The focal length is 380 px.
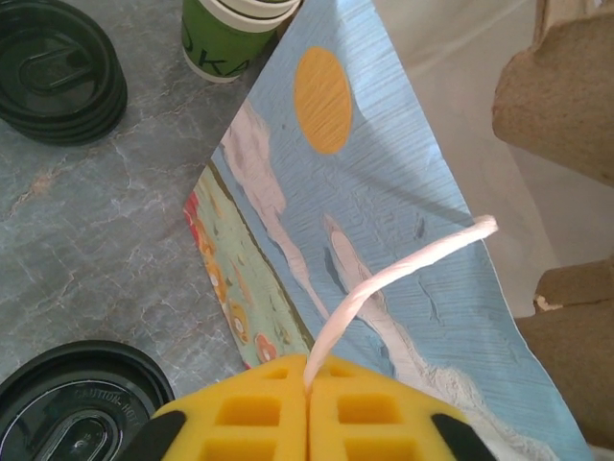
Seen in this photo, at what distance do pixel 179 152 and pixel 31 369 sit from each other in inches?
8.20

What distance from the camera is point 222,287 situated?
30.2cm

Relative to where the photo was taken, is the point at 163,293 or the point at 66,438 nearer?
the point at 66,438

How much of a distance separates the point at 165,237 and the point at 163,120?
0.341ft

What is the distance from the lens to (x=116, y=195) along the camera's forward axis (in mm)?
306

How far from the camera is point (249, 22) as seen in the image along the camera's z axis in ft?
0.853

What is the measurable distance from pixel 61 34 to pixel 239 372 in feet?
0.958

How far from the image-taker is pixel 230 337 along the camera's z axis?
1.069ft

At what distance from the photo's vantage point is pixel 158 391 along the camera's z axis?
194 millimetres

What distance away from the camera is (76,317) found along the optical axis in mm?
281

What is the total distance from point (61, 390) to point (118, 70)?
0.687ft

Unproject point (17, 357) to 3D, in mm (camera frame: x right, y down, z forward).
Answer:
(-200, 89, 263)

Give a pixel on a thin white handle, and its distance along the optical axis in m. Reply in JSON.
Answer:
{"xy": [403, 269], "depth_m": 0.081}

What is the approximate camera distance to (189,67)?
13.71 inches

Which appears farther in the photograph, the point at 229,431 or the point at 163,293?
the point at 163,293

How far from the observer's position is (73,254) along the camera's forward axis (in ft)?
0.940

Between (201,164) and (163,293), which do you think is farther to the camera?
(201,164)

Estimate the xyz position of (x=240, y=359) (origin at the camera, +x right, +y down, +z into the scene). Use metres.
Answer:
(-0.054, 0.111, 0.326)
